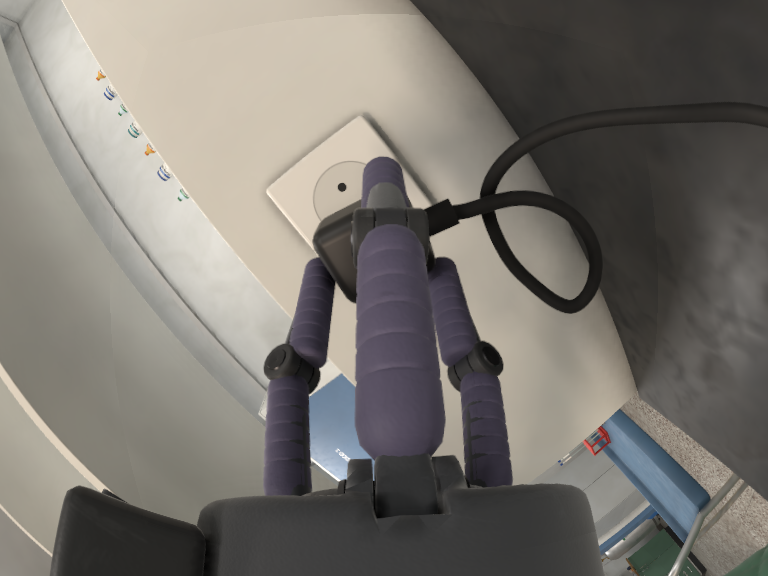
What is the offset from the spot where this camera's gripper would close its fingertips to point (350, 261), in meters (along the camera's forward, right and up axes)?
(-0.001, -0.012, -0.001)

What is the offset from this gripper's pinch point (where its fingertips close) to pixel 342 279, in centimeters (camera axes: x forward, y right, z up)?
(0.3, -1.5, -0.8)

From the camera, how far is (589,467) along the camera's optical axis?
283.1 centimetres

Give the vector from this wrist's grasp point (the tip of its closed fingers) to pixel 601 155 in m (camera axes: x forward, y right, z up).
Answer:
(0.033, 0.126, 0.065)

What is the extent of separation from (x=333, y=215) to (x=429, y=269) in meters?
0.043

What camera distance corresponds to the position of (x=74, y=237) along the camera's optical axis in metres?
0.333

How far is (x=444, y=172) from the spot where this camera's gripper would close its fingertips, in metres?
0.136

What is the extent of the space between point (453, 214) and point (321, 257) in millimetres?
52

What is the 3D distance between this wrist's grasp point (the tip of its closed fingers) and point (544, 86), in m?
0.146

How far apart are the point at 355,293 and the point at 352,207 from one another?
3.3cm

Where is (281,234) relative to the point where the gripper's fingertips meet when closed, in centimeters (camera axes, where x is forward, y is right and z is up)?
(10.5, -7.1, 2.6)

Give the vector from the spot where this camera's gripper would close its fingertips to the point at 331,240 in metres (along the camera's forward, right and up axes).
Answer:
(-0.005, -0.018, 0.006)

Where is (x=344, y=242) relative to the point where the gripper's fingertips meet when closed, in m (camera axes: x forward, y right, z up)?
(-0.005, -0.014, 0.005)

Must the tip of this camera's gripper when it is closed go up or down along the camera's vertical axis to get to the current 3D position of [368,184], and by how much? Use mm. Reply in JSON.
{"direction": "up", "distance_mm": 19}

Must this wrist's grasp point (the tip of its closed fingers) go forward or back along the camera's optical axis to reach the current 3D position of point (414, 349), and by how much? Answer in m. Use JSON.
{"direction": "back", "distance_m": 0.079}

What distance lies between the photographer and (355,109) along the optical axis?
0.220 meters

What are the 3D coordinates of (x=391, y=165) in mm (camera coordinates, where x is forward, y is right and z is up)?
(108, 2, 40)

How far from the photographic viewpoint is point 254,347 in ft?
9.494

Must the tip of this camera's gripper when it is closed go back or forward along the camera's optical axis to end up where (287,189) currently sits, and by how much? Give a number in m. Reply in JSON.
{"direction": "forward", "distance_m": 0.089}

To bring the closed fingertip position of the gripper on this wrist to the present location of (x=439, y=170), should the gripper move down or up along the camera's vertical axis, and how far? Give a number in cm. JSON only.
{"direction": "up", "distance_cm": 7.2}
